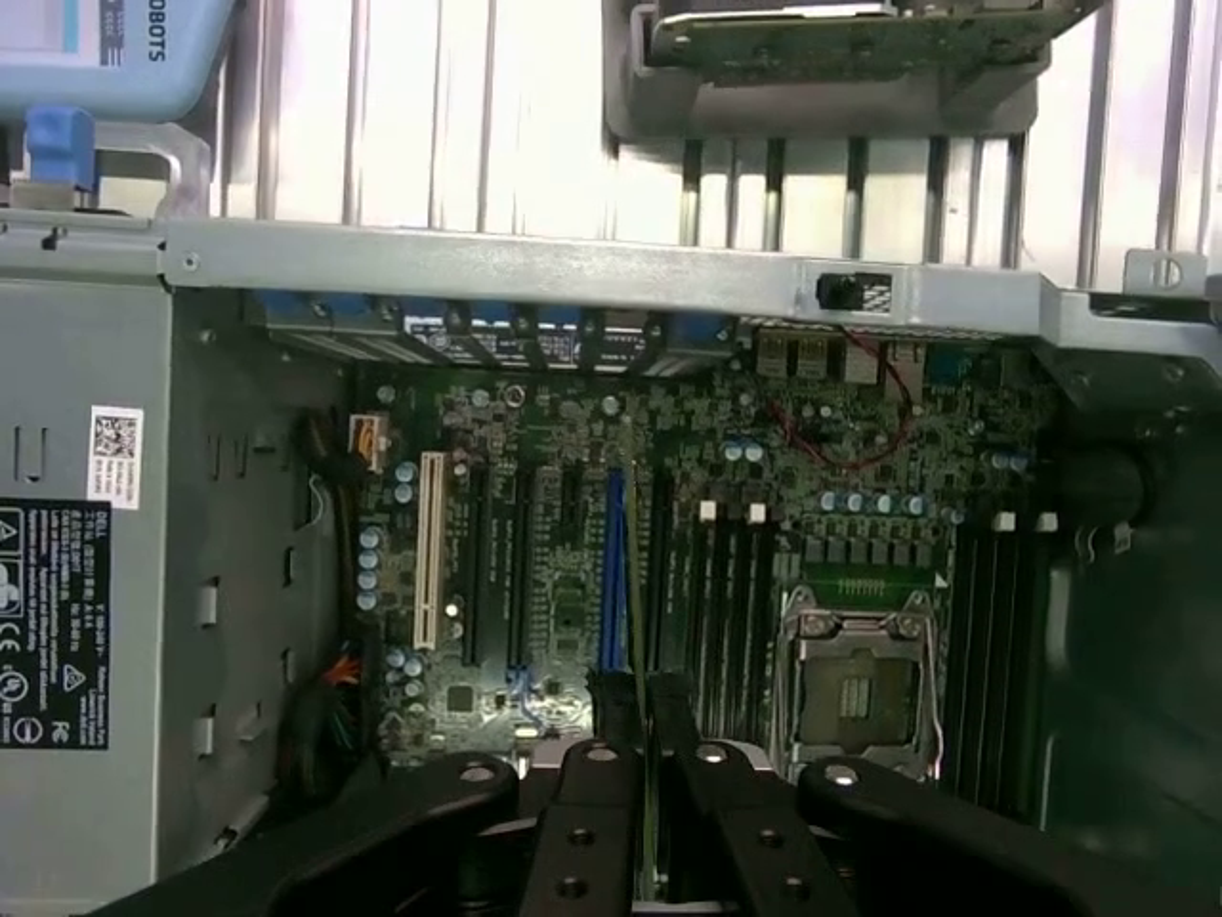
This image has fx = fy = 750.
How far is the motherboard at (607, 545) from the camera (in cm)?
34.5
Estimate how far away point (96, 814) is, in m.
0.193
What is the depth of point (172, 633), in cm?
19.8
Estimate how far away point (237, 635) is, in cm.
23.8
